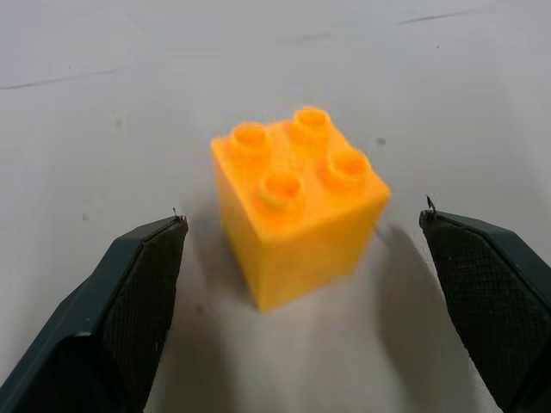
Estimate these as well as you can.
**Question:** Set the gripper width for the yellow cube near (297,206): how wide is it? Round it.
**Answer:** I'd say 0.04 metres.

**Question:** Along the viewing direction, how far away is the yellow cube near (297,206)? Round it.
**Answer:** It's about 0.07 metres away.

